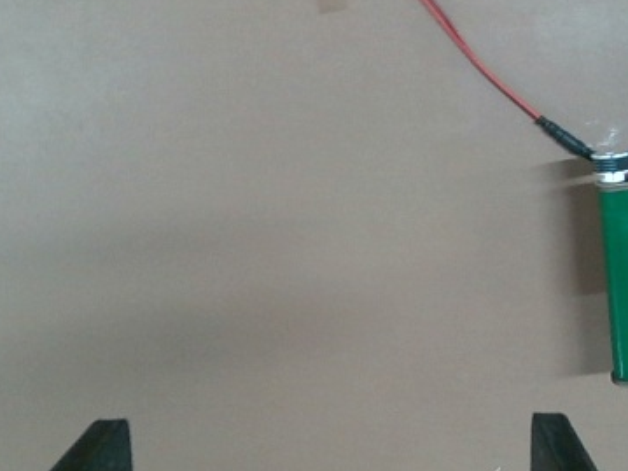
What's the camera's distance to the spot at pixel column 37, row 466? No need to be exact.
The distance between the lens and the spot at pixel column 37, row 466 is 653 mm.
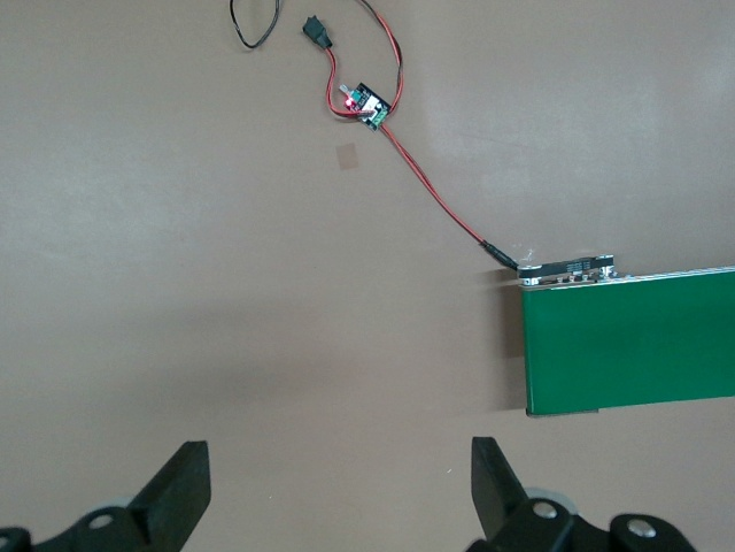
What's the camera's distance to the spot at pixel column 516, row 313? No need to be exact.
The distance between the lens and the spot at pixel column 516, row 313 is 575 mm.
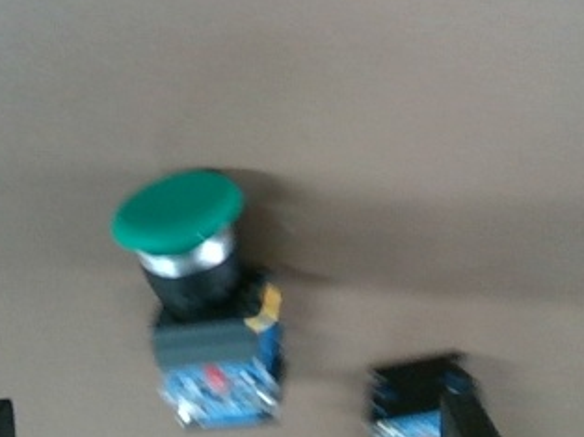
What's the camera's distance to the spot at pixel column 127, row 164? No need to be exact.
The distance between the lens and the spot at pixel column 127, row 164 is 229 mm.
